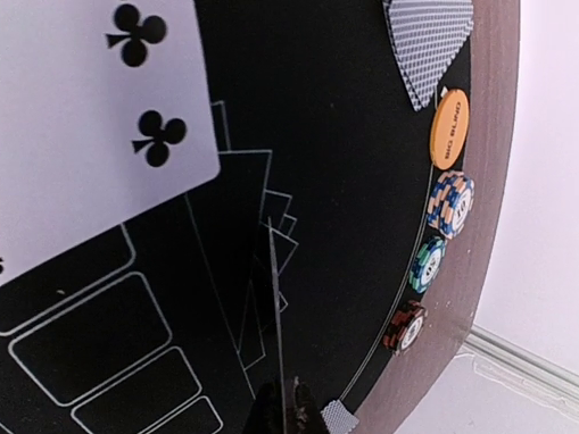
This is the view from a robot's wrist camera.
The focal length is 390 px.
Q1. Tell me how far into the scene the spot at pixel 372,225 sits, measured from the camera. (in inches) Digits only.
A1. 7.3

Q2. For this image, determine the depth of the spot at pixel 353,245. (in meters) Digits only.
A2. 0.180

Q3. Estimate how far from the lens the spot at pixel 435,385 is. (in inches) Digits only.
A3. 22.2

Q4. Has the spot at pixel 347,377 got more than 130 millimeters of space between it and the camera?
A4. yes

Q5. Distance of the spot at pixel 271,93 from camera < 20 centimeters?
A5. yes

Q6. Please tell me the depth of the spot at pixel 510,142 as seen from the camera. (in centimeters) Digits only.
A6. 35.2

